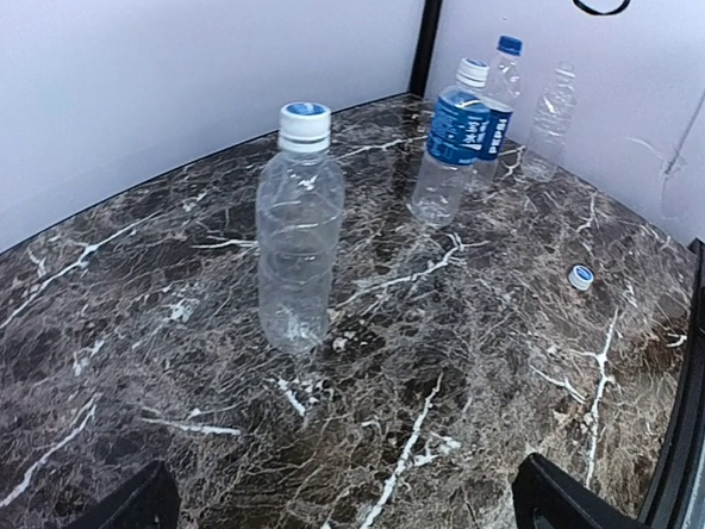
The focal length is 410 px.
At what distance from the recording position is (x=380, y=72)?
82.3 centimetres

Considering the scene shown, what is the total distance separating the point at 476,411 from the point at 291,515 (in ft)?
0.592

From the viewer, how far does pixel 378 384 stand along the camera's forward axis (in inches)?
13.62

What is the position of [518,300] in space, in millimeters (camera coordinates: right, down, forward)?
(189, 41, 438)

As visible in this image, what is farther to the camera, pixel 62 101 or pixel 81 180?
pixel 81 180

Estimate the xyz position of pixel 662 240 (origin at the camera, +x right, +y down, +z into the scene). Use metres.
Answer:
(0.559, -0.045, 0.589)

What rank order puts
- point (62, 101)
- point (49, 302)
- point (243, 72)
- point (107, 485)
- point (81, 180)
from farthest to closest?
point (243, 72)
point (81, 180)
point (62, 101)
point (49, 302)
point (107, 485)

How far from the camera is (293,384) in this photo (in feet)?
1.103

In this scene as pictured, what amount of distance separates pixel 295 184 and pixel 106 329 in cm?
25.4

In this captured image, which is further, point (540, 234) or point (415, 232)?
point (540, 234)

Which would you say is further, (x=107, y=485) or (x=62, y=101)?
(x=62, y=101)

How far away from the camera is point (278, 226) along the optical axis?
0.850 feet

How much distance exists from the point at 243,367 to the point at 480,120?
1.132ft

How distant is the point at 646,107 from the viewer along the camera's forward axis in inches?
23.75

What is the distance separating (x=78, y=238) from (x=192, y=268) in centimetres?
17.2

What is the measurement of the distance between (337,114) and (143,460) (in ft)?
2.169

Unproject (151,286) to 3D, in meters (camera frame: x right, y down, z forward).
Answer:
(-0.209, 0.023, 0.392)

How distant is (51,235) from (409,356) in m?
0.458

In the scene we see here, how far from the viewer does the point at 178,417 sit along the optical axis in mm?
297

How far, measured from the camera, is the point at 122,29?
398 mm

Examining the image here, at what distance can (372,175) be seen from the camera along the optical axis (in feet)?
1.942

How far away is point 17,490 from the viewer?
0.215 m

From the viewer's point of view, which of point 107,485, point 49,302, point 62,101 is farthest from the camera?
point 62,101
